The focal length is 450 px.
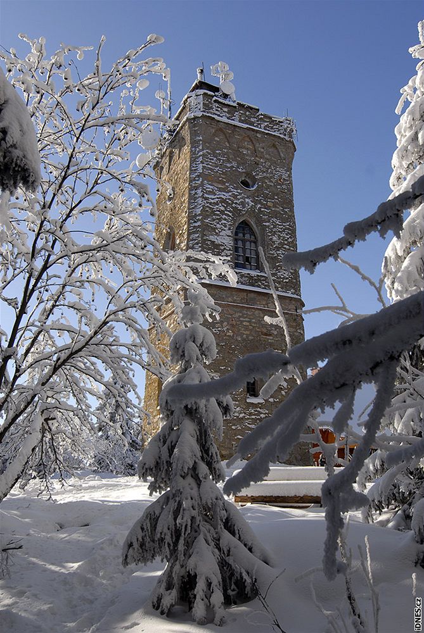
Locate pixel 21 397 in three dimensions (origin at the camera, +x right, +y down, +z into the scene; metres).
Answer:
(-2.85, 1.21, 6.66)

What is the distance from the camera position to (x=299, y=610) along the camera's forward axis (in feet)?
12.9

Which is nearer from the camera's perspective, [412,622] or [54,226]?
[412,622]

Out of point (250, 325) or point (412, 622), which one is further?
point (250, 325)

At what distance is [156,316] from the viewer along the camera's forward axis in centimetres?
693

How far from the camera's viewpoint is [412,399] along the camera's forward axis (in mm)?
5496

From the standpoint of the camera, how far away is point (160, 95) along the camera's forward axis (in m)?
6.88

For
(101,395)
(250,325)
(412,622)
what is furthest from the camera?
(250,325)

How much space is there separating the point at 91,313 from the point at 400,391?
4.76 metres

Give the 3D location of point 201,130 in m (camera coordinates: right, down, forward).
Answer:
(-0.39, -6.81, 16.28)

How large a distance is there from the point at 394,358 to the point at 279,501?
809 cm

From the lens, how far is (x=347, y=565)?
288cm

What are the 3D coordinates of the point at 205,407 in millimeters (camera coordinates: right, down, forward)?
(-74, 1068, 5203)

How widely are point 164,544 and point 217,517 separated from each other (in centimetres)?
59

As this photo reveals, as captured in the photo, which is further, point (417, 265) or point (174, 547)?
point (417, 265)

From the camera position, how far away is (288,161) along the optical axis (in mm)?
17688

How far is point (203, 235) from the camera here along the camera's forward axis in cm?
1505

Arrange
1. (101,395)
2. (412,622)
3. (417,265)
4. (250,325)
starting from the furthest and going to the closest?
1. (250,325)
2. (101,395)
3. (417,265)
4. (412,622)

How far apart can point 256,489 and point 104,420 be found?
11.7 feet

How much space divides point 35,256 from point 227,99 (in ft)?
45.4

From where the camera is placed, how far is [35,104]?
20.8ft

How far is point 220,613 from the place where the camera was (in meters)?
4.01

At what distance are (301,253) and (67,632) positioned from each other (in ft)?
15.8
